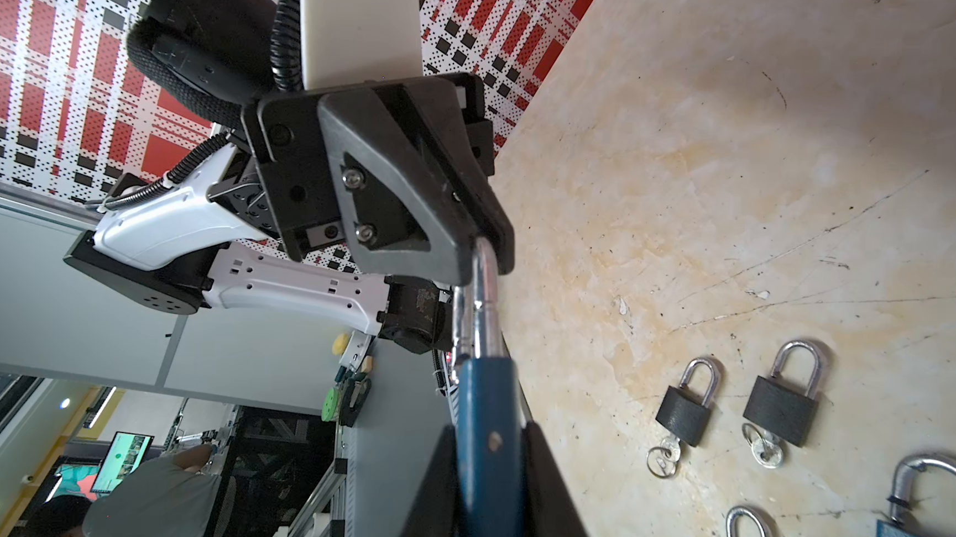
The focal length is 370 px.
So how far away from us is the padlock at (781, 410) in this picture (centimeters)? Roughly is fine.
23
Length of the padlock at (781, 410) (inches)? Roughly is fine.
2
